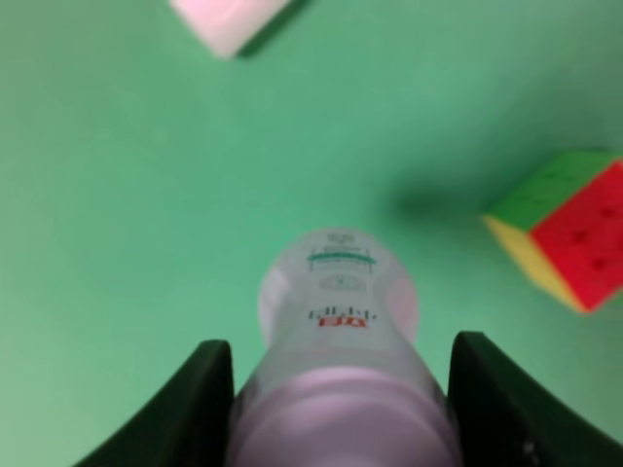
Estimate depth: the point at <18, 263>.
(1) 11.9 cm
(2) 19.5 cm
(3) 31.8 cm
(3) 31.8 cm
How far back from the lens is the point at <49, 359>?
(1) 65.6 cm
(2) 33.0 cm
(2) 33.0 cm
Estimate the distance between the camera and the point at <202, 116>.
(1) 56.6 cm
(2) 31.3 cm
(2) 31.3 cm
